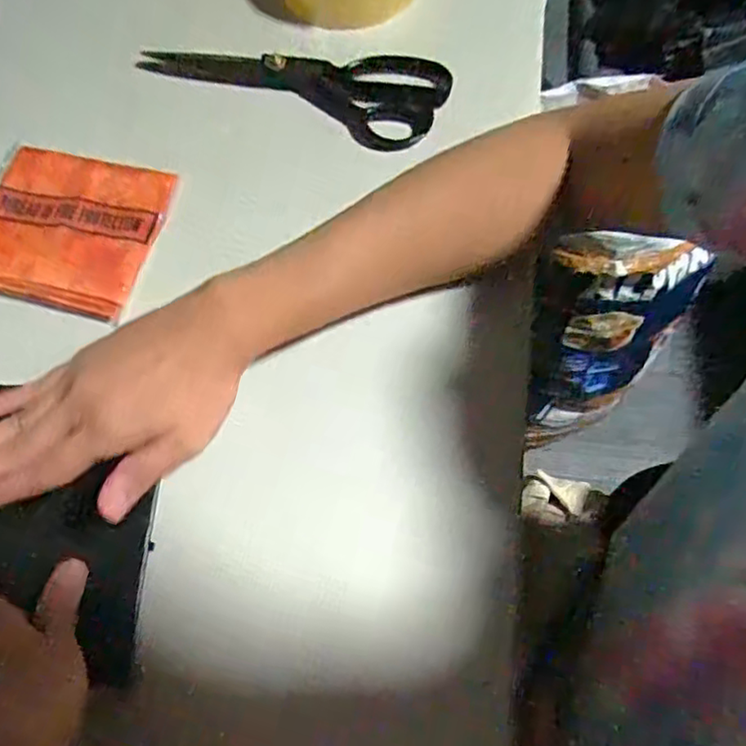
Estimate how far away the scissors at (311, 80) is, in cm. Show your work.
Opposite edges: (139, 68), (452, 76)
True span across the view ≈ 24.6 cm
Span in the image = sqrt((452 - 139)^2 + (76 - 68)^2) = 313 px
Focal length ≈ 620 px
Depth = focal length * true span / span in the image = 620 * 24.6 / 313 = 48.7 cm
